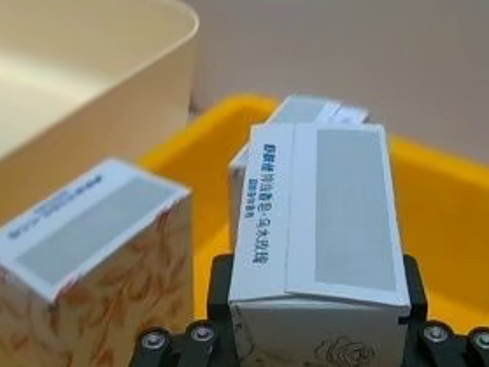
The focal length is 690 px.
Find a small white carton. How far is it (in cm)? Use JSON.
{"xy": [318, 280], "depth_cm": 14.2}
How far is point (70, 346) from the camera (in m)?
0.188
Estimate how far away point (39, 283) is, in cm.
17.9
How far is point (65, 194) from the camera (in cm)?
21.5
